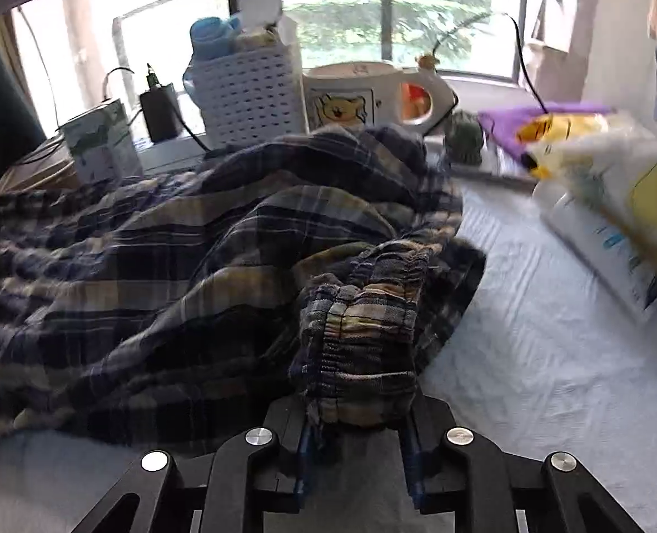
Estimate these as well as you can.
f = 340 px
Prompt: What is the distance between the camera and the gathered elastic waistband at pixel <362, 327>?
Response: Its depth is about 0.092 m.

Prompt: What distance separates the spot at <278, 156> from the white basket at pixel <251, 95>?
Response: ~0.146 m

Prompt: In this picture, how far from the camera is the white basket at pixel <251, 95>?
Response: Estimated at 0.272 m.

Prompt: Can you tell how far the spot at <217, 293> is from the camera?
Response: Approximately 0.123 m.

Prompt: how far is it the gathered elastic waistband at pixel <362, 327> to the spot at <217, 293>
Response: Approximately 0.060 m.

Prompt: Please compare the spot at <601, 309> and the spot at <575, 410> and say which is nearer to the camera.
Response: Should be the spot at <575, 410>.

